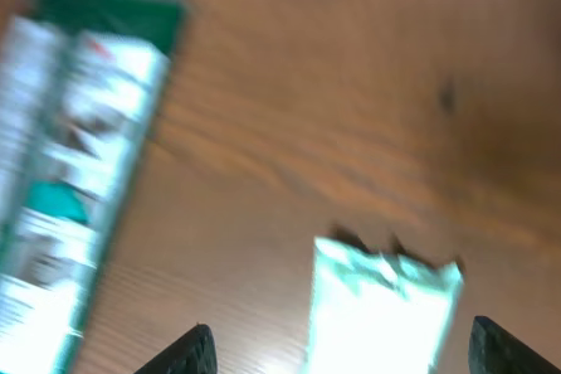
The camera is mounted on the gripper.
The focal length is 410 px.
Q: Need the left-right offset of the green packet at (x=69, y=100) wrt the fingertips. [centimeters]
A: Approximately 18.9 cm left.
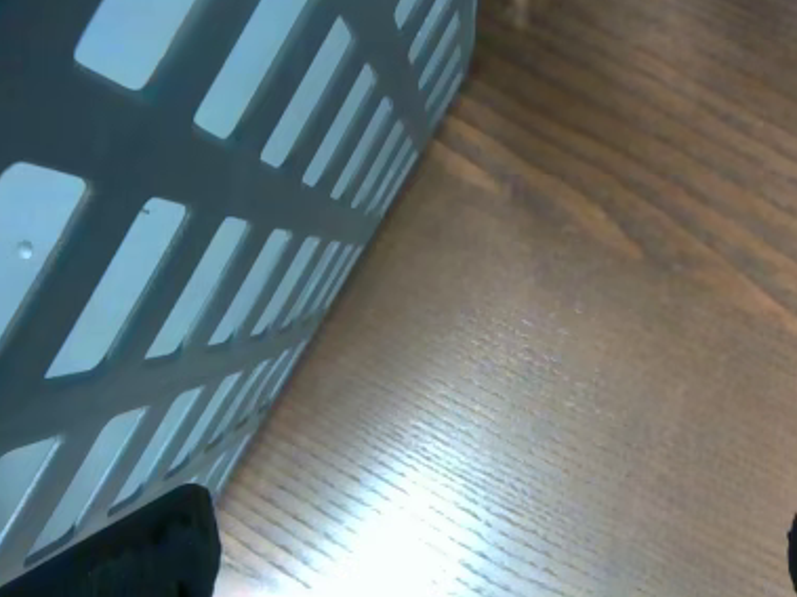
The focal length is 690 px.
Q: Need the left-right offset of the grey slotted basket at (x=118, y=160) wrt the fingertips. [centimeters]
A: Approximately 4.5 cm left.
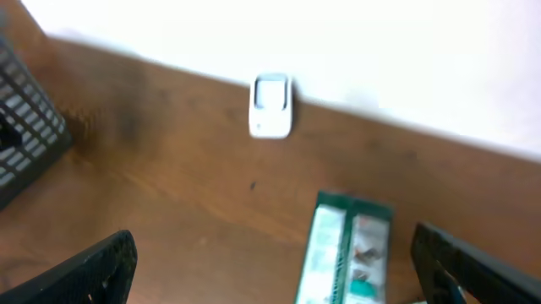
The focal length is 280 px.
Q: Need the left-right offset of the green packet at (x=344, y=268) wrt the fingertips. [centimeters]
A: Approximately 12.4 cm right.
